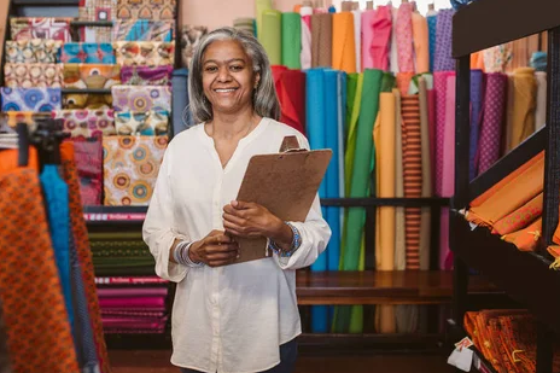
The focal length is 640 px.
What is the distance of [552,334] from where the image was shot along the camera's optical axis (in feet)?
5.33

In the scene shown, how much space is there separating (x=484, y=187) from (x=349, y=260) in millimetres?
1433

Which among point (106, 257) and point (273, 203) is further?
point (106, 257)

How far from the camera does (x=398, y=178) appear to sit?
364cm

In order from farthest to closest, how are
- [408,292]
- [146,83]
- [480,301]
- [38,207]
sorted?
[146,83] → [408,292] → [480,301] → [38,207]

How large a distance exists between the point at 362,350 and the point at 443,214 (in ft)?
3.15

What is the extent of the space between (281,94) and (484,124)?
3.73 feet

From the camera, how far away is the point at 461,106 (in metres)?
2.28

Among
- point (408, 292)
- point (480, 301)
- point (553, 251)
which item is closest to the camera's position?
point (553, 251)

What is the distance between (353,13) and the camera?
398 cm

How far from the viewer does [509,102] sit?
3.61 m

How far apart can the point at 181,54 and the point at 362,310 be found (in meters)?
2.13

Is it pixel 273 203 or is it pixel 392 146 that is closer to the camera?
pixel 273 203

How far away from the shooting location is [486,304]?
240 centimetres

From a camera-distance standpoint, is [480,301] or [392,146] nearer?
[480,301]

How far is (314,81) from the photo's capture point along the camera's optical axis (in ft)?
11.6

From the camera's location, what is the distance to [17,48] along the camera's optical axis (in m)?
4.21

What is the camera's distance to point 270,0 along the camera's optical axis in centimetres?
442

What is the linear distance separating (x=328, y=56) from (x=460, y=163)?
6.06ft

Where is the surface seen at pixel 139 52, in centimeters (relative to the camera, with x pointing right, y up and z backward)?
(-92, 88, -419)

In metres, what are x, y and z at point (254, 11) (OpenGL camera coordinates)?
(-0.19, 1.28, -4.65)

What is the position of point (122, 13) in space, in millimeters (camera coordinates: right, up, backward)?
(-1091, 1196, -4435)

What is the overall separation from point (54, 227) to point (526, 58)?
5568 mm
